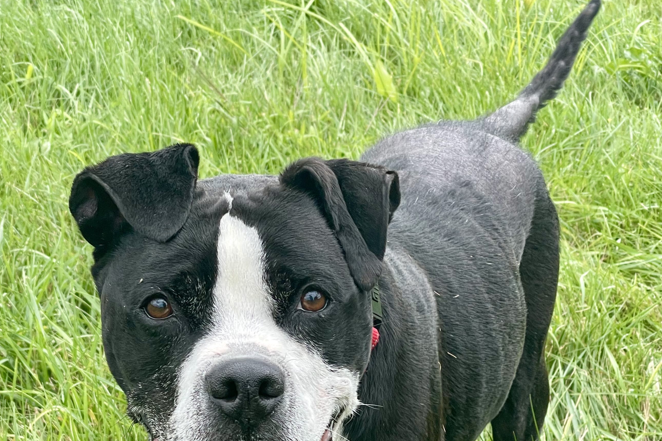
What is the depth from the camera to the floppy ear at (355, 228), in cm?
120.5
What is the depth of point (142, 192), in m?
1.165
